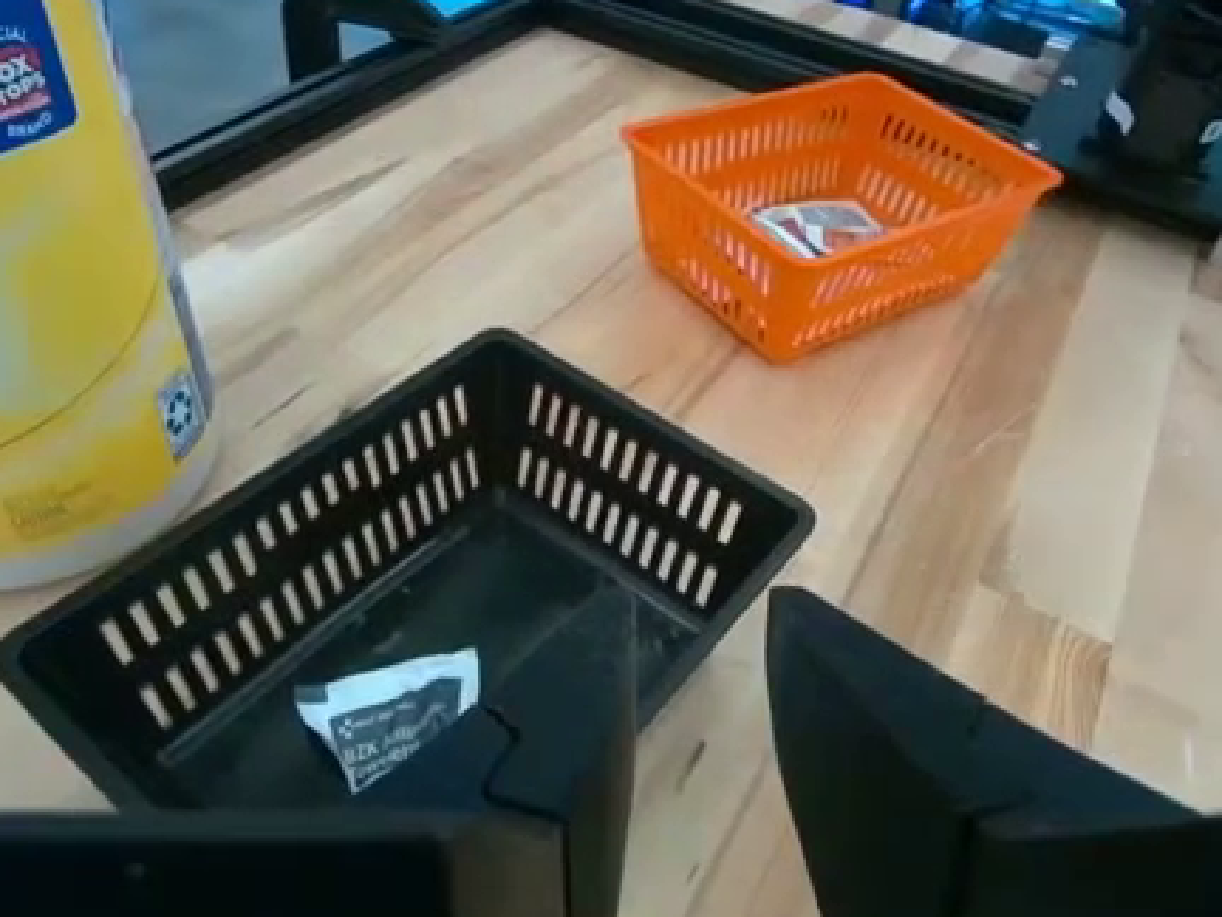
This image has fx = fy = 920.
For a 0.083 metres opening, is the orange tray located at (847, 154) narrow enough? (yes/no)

no

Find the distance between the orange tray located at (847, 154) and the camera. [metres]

0.458 metres

